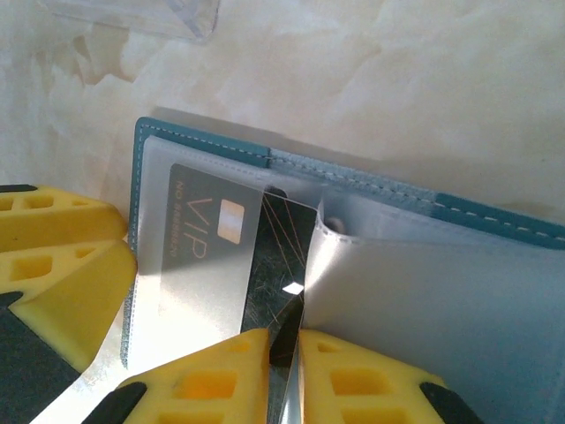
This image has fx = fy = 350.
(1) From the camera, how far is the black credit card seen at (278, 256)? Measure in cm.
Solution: 9.0 centimetres
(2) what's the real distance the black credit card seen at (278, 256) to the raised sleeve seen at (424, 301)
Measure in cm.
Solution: 3.6 centimetres
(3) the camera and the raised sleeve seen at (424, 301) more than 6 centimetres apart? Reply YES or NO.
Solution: YES
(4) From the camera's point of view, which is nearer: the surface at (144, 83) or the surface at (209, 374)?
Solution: The surface at (209, 374)
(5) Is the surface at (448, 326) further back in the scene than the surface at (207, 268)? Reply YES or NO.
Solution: NO
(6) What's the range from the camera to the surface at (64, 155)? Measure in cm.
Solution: 16.6 centimetres
